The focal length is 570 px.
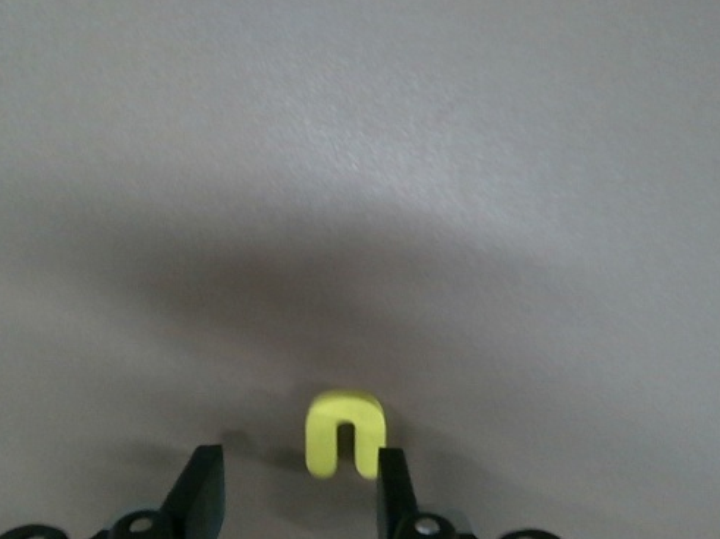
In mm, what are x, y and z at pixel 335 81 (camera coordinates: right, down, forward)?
(-7, -53, 159)

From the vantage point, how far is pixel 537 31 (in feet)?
0.522

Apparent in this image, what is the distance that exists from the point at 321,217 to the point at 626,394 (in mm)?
105

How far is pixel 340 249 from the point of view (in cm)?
16.5

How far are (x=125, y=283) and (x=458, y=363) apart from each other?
0.331 feet

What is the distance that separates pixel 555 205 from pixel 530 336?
0.127ft

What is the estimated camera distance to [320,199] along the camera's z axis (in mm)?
163

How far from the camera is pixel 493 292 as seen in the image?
0.167m

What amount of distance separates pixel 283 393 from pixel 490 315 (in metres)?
0.065

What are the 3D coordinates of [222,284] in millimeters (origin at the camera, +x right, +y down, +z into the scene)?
(-40, 5, 165)

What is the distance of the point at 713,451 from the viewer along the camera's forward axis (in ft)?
0.571

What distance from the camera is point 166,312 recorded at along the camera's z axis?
0.165 m

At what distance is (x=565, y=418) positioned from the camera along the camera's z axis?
0.172m

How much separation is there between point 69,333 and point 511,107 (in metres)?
0.144

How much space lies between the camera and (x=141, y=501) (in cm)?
17.1

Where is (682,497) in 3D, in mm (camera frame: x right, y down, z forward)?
(99, 70, 175)

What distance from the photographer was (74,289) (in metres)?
0.164

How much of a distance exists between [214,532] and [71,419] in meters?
0.059
